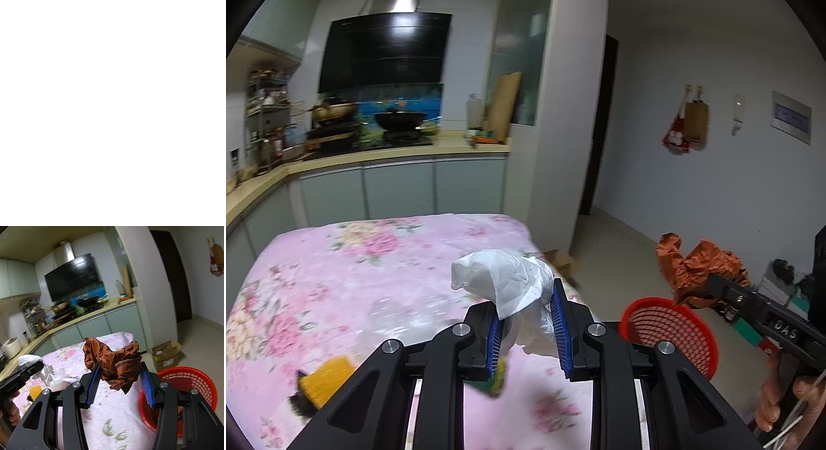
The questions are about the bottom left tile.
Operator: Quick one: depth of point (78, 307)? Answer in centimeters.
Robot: 167cm.
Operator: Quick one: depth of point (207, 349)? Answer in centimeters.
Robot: 96cm.
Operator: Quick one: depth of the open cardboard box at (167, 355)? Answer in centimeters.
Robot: 94cm.
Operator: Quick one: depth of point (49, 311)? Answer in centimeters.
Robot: 162cm.
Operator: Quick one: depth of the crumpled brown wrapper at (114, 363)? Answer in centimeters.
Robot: 11cm.
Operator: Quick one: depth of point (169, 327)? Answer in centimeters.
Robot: 99cm.
